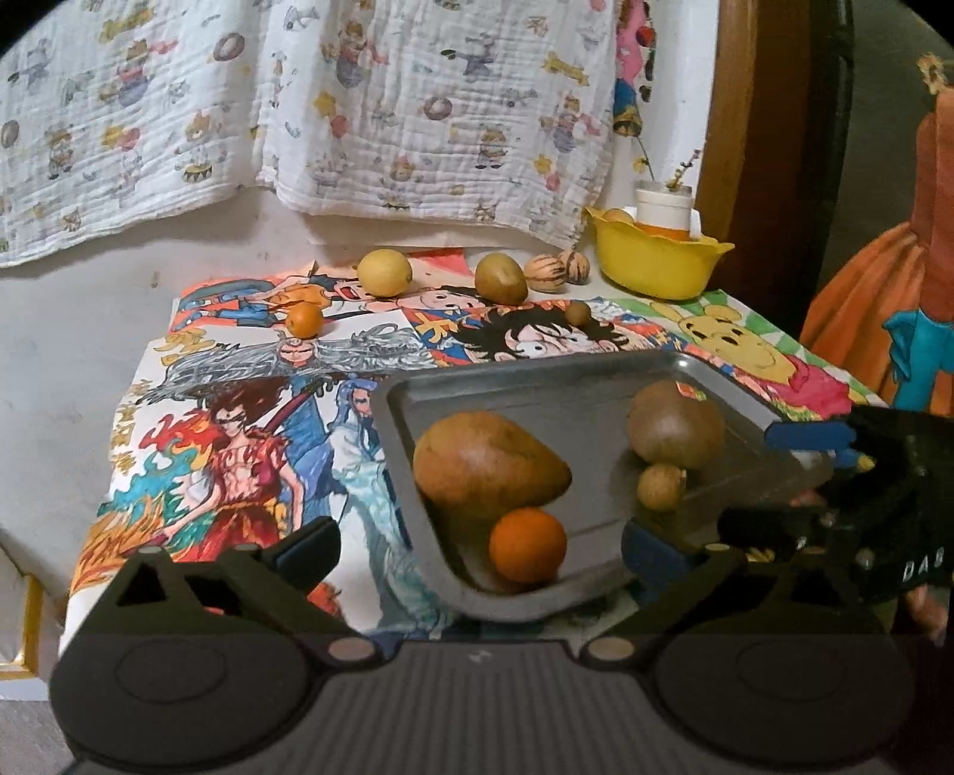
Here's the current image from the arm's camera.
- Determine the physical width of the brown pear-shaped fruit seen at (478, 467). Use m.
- 0.062 m.
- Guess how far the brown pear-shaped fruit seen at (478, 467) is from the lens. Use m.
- 0.195 m.
